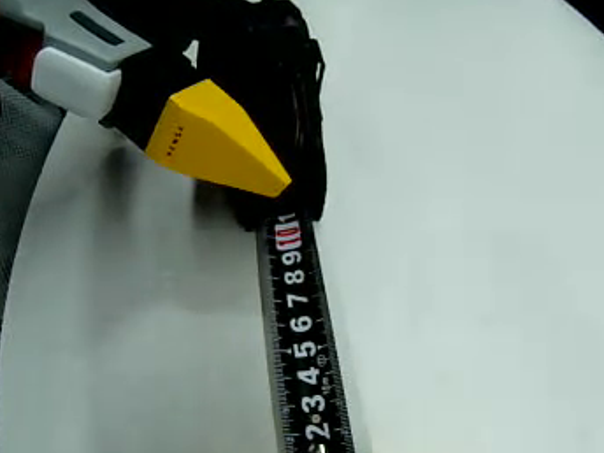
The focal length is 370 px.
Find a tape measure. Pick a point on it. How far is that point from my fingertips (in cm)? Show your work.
Where the fingertips would meet: at (339, 452), depth ≈ 12.5 cm
Tape measure: at (309, 397), depth ≈ 11.8 cm
Ahead = object depth - fingertip depth = 11.8 - 12.5 = -0.7 cm
Right of the fingertips ≈ -1.0 cm
Down from the fingertips ≈ -2.4 cm
Distance = √(ahead² + right² + down²) = √((-0.7)² + (-1.0)² + (-2.4)²) = 2.7 cm
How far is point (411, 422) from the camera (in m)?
0.129
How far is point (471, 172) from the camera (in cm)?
17.6
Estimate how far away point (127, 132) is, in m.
0.114
